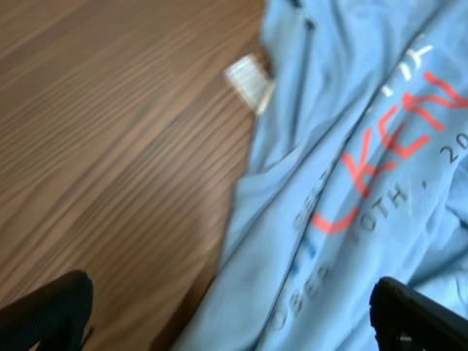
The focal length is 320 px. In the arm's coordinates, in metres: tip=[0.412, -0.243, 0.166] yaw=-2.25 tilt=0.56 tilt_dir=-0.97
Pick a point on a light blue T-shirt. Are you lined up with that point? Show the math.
Light blue T-shirt: pixel (392, 183)
Where the gripper would land: (196, 233)
Error right in the image: about 0.163 m
Error up in the image: about 0.043 m
Image right, in the arm's axes = (cos(yaw), sin(yaw)) = (cos(-2.25), sin(-2.25)) = (-0.628, -0.778)
Image up, in the arm's axes = (-sin(yaw), cos(yaw)) = (0.778, -0.628)
Move = error right * image right + error up * image up = 0.163 * (-0.628, -0.778) + 0.043 * (0.778, -0.628) = (-0.069, -0.154) m
Target = tip + move = (0.412, -0.243) + (-0.069, -0.154) = (0.343, -0.397) m
Distance to move = sqrt((-0.069)^2 + (-0.154)^2) = 0.169 m
Lined up (within 0.02 m)? 0.169 >= 0.02, so no
